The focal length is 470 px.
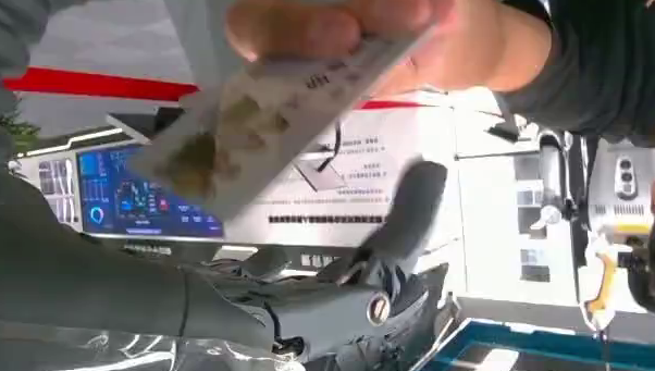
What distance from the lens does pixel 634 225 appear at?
4.874ft

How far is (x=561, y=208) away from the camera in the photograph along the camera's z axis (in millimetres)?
1695

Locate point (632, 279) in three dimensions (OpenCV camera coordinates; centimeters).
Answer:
(103.5, 31.8, 159.3)

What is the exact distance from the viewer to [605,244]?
61.22 inches

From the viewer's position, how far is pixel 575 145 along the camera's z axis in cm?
162.4

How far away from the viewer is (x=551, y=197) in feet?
5.674

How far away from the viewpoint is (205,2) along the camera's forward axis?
1.058 meters

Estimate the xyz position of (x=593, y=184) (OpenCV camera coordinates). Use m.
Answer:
(0.887, -0.004, 1.561)

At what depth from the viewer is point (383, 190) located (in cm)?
462.7

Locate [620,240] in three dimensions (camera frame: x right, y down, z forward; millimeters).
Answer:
(953, 180, 1524)

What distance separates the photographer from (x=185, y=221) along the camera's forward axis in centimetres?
630.2

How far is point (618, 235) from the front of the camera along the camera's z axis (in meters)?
1.522
